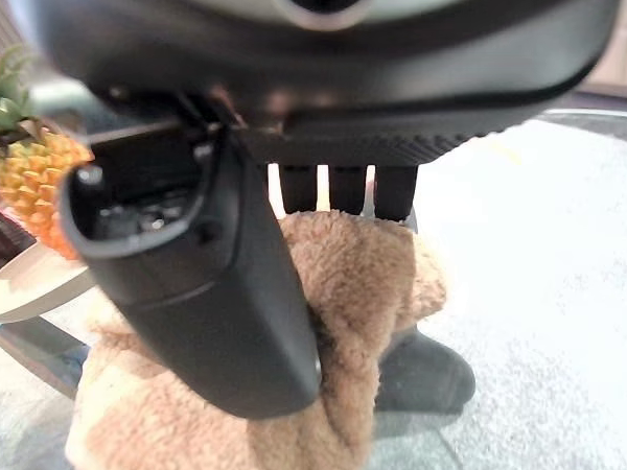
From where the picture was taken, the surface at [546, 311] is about 0.472 m away.
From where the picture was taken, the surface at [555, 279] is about 0.515 m away.
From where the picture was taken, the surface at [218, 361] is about 0.076 m away.
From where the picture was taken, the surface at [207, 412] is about 0.100 m away.
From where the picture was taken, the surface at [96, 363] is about 0.113 m away.
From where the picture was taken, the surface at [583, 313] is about 0.451 m away.
